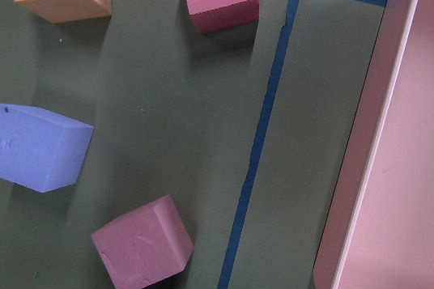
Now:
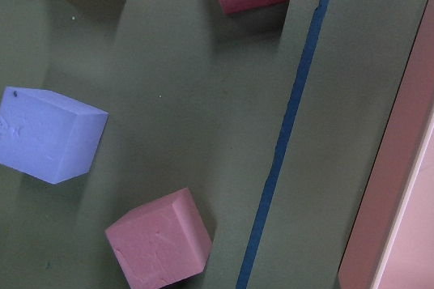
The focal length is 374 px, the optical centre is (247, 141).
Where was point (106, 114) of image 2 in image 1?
[92, 128]
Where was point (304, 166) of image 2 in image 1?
[278, 171]
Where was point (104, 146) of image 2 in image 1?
[90, 158]
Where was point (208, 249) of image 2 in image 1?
[189, 251]
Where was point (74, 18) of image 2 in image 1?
[61, 40]
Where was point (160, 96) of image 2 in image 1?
[142, 110]
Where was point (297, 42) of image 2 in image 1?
[267, 57]
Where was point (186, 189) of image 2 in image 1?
[168, 195]
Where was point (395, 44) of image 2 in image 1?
[355, 57]
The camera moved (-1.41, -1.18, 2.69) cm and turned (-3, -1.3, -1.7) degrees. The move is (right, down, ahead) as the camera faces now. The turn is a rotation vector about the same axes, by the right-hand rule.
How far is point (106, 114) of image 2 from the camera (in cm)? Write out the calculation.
In image 1: (92, 128)
Lens distortion: small
Corrected for the turn = (92, 128) rotated by (3, 1.3, 1.7) degrees = (102, 104)
Disparity in y = 104 - 114 = -10 px
Pixels from centre = 104 - 141 = -37 px
Depth = (focal length * move down - pixels from centre * move ahead) / disparity = (374 * (-1.18) - (-37) * 2.69) / (-10) = (-441.32 - (-99.53)) / (-10) = -341.79 / (-10) = 34.2 cm
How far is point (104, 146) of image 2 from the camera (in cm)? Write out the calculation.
In image 1: (90, 158)
Lens distortion: small
Corrected for the turn = (90, 158) rotated by (3, 1.3, 1.7) degrees = (100, 134)
Disparity in y = 134 - 146 = -12 px
Pixels from centre = 134 - 141 = -7 px
Depth = (focal length * move down - pixels from centre * move ahead) / disparity = (374 * (-1.18) - (-7) * 2.69) / (-12) = (-441.32 - (-18.83)) / (-12) = -422.49 / (-12) = 35.2 cm
